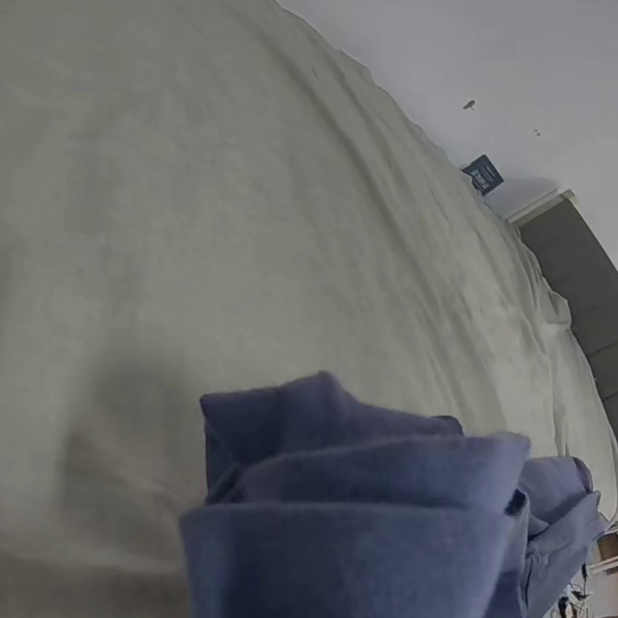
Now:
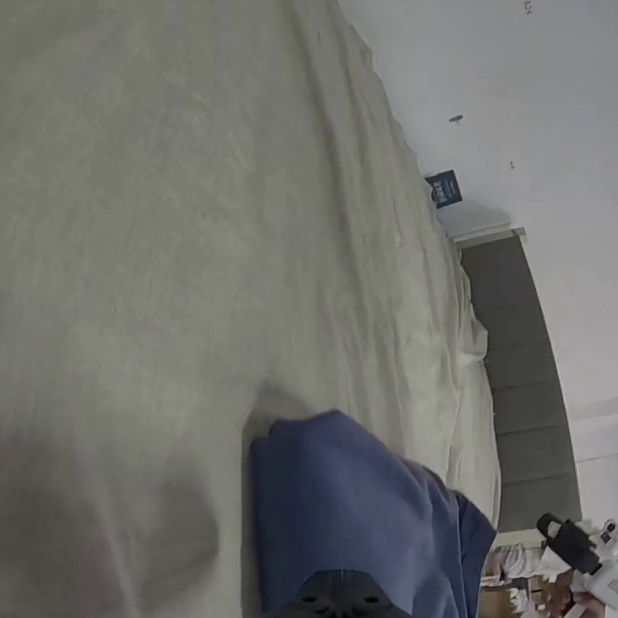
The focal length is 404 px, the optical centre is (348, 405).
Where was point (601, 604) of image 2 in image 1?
out of view
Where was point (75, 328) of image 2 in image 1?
[192, 306]
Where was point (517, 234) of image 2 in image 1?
[567, 197]
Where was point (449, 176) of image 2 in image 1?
[483, 161]
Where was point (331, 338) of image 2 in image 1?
[402, 309]
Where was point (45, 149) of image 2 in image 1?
[137, 195]
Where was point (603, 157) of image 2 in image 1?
[617, 95]
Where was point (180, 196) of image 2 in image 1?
[244, 214]
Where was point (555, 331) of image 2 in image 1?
out of view
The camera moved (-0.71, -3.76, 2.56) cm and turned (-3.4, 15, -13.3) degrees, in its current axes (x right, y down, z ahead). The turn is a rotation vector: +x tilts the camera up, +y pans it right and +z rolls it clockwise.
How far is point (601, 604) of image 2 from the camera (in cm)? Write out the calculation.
Same point in image 1: out of view, so can't triangulate
Depth ≈ 50.9 cm
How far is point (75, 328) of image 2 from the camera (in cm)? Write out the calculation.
Same point in image 1: (192, 306)
Lens distortion: too large to triangulate
Depth ≈ 8.5 cm
